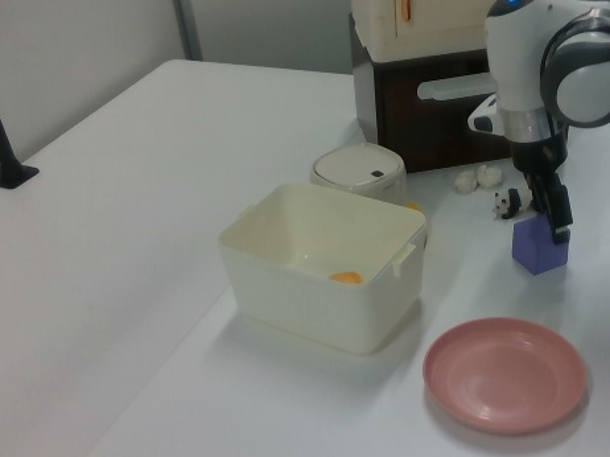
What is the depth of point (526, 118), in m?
1.02
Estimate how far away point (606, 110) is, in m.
0.90
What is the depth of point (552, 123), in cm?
103.3
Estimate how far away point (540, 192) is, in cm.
110.9
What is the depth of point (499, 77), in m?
1.01
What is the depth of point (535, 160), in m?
1.07
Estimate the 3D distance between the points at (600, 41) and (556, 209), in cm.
25.4
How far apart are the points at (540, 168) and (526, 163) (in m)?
0.02
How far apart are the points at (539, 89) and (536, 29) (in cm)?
7.7
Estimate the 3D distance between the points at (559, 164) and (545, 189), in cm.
3.8
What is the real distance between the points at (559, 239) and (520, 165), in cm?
12.1
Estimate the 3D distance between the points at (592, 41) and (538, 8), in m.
0.09
